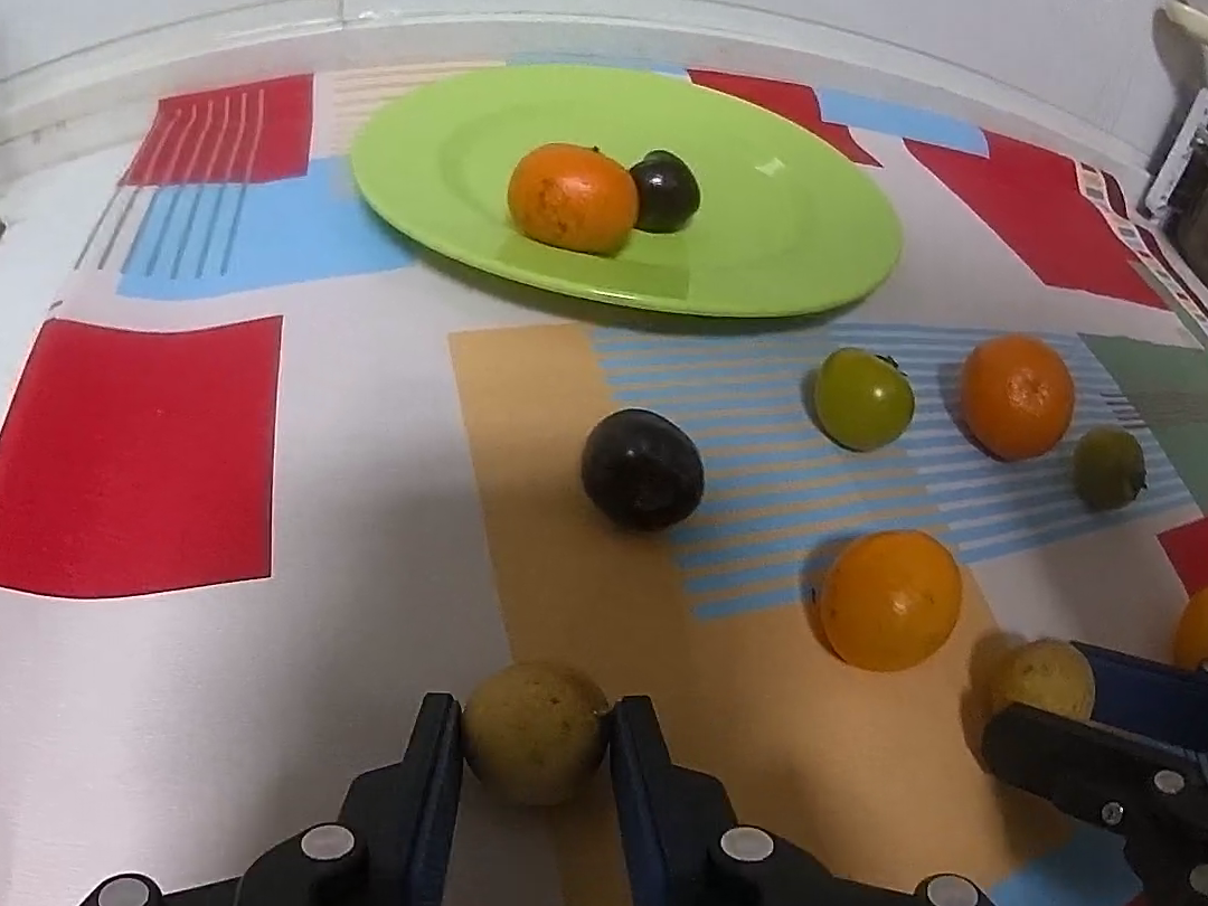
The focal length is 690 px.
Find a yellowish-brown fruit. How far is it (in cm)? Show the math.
Position in the image: (535, 729)
Endpoints: (523, 807), (543, 662)
Size in the image = √((543 − 523)² + (807 − 662)²) = 146 px
Real size ≈ 2.5 cm
Distance = focal length × real size / size in the image = 690 × 2.5 / 146 = 11.8 cm
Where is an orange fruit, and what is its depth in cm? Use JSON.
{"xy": [892, 602], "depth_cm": 12.5}
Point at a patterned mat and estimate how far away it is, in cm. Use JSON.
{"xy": [131, 453], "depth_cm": 15.7}
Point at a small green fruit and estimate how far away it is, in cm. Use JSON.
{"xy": [1106, 466], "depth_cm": 16.5}
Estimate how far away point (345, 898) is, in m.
0.072
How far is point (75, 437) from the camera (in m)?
0.154
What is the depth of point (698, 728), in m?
0.133
